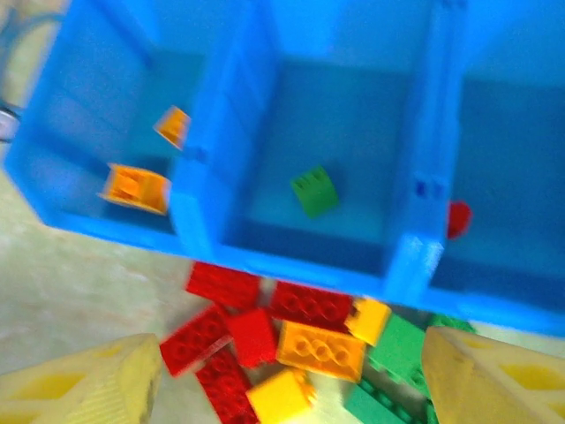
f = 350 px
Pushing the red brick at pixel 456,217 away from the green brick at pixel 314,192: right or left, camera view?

right

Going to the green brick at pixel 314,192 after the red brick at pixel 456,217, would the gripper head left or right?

left

